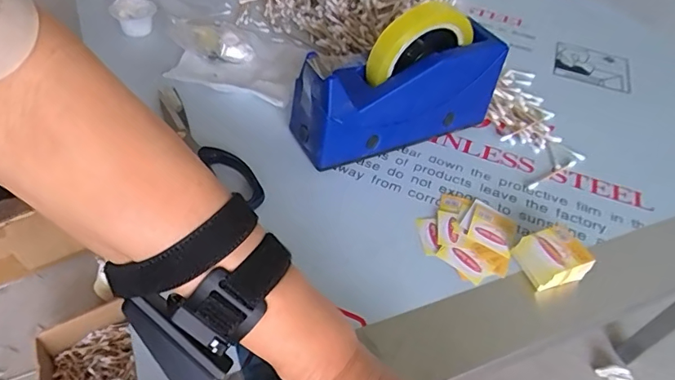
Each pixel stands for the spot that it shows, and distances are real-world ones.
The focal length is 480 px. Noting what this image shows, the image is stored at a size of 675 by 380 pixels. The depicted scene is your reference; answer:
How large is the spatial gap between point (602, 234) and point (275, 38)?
431 millimetres

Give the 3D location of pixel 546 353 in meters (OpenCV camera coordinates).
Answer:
(0.364, 0.285, 0.858)

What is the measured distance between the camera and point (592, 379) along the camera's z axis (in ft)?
2.755

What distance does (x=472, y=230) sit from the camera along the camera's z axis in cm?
42.7

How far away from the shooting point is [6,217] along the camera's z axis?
2.368 feet

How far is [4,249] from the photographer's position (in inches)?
29.72

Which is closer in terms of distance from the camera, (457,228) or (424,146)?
(457,228)

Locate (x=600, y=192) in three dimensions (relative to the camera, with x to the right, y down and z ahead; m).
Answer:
(0.258, 0.003, 0.485)

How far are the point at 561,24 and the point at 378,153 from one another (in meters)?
0.664

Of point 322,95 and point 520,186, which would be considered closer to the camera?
point 322,95

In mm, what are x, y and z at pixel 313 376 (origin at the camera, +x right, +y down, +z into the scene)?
(-13, 99, 255)

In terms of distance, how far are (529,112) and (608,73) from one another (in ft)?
0.575

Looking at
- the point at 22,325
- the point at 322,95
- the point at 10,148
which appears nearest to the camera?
the point at 10,148

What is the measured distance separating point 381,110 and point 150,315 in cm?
27.0

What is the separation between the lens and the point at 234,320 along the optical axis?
9.61 inches

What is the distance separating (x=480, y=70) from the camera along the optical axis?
1.566 feet

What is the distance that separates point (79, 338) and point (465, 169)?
657 mm

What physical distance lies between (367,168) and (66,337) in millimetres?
576

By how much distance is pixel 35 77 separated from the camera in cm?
20.4

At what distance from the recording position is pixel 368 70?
44.4 cm

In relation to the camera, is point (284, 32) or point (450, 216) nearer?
point (450, 216)

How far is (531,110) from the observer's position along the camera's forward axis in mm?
553

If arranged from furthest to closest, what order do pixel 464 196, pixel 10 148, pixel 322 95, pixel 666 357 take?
pixel 666 357 → pixel 464 196 → pixel 322 95 → pixel 10 148
